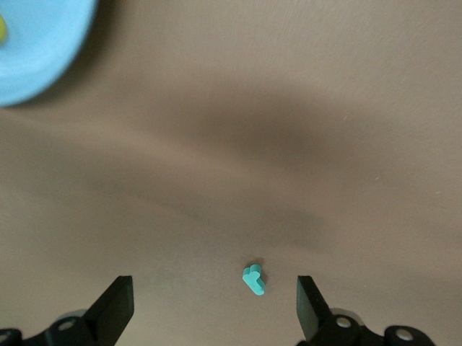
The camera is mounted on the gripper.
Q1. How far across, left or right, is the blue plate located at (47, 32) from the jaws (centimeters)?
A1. 10.1 cm left

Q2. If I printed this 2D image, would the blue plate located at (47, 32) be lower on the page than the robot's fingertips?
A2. no

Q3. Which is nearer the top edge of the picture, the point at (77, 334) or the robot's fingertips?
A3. the robot's fingertips

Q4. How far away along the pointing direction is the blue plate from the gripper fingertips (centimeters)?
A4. 1.4 cm

